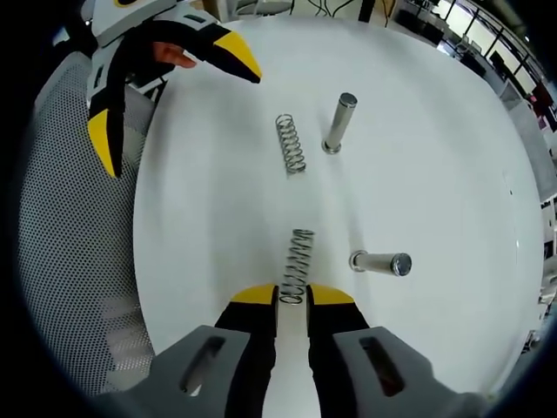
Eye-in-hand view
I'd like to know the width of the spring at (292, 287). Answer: 0.6 inches
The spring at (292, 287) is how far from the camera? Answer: 4.8 inches
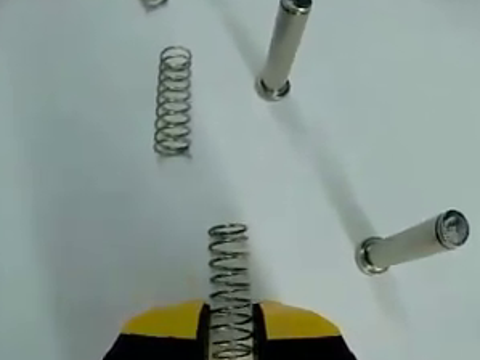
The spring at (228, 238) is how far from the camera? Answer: 5.3 inches
